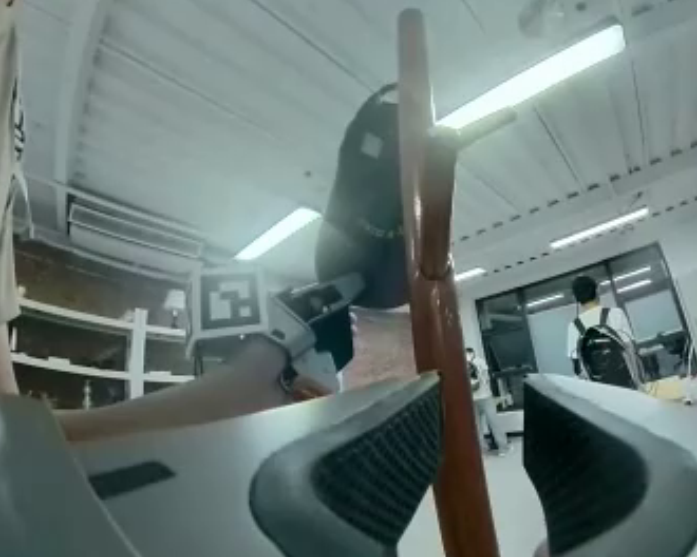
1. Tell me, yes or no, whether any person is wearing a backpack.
Yes, a person in the background is wearing one.
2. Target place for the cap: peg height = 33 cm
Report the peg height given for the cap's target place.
The peg height given is 33 cm.
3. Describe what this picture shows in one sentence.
A low, wide-angle view from between two gripper jaws shows a reddish-brown wooden post with a dark cap-like item hanging on it, an arm with a marker-bearing device beside it, and people in a room in the background.
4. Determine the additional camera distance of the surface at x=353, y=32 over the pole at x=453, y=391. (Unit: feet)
3.8 feet
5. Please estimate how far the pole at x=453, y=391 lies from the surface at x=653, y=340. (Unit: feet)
17.4 feet
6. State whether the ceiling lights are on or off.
Switched on
